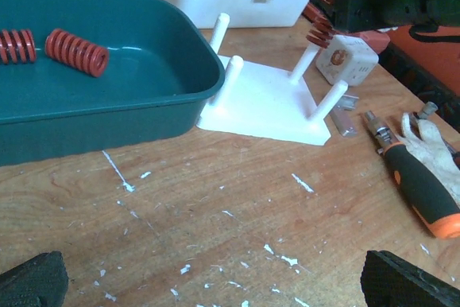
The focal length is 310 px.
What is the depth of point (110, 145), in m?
0.26
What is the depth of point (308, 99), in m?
0.39
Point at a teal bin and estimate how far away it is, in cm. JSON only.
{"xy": [21, 113], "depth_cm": 18.6}
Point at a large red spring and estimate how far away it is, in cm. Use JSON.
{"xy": [65, 48], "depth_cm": 29.0}
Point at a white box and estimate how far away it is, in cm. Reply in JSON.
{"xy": [254, 5], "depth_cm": 46.0}
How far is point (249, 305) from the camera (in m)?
0.22
